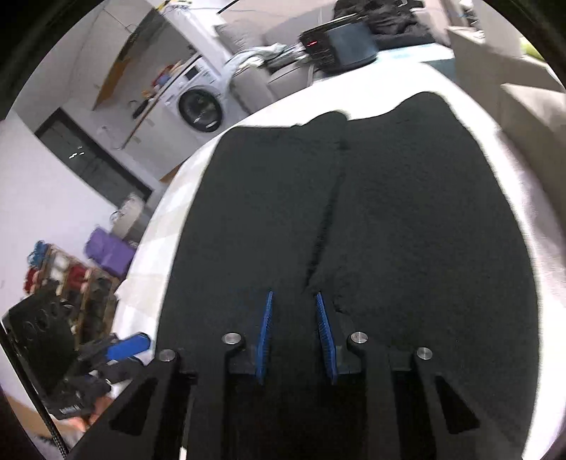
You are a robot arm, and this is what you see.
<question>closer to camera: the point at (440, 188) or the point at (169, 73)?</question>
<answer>The nearer to the camera, of the point at (440, 188) and the point at (169, 73), is the point at (440, 188).</answer>
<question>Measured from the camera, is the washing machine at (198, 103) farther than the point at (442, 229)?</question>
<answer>Yep</answer>
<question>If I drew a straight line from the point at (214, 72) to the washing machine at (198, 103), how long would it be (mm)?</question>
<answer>The point at (214, 72) and the washing machine at (198, 103) are 340 millimeters apart.</answer>
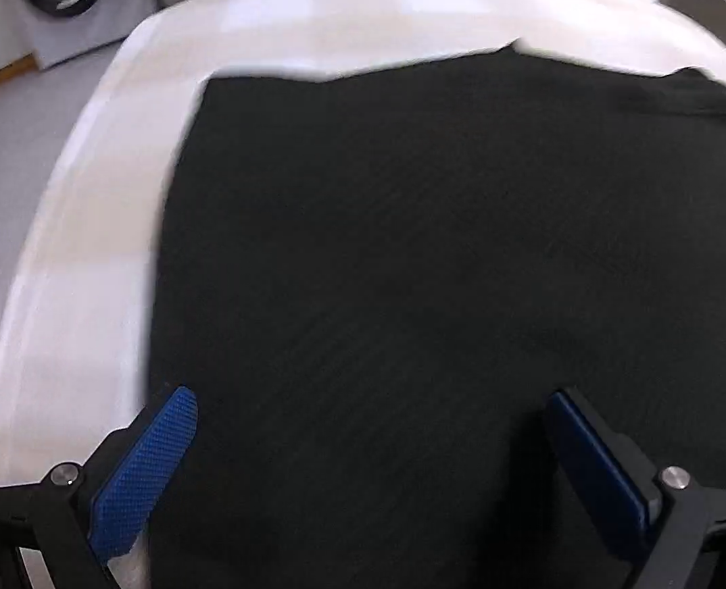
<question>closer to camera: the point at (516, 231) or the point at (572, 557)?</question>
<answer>The nearer to the camera, of the point at (516, 231) and the point at (572, 557), is the point at (572, 557).</answer>
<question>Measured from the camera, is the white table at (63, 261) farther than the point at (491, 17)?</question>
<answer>Nope</answer>
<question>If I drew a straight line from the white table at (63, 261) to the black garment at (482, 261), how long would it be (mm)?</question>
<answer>The white table at (63, 261) and the black garment at (482, 261) are 188 millimeters apart.</answer>
